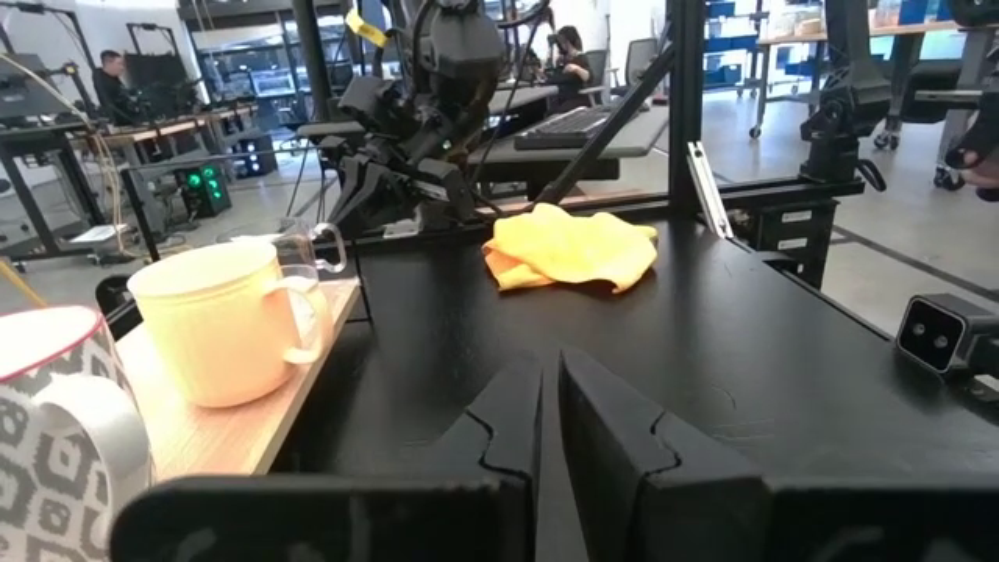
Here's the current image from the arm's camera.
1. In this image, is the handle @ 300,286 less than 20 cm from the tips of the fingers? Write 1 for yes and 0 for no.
0
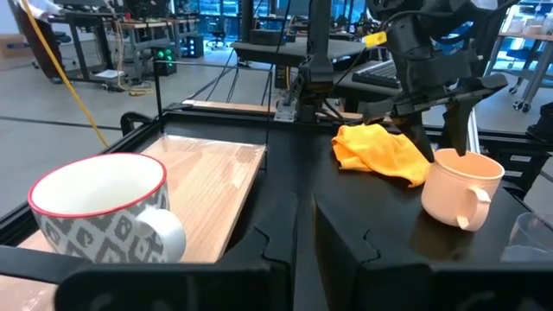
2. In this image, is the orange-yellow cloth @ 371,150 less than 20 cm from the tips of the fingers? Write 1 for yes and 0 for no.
0
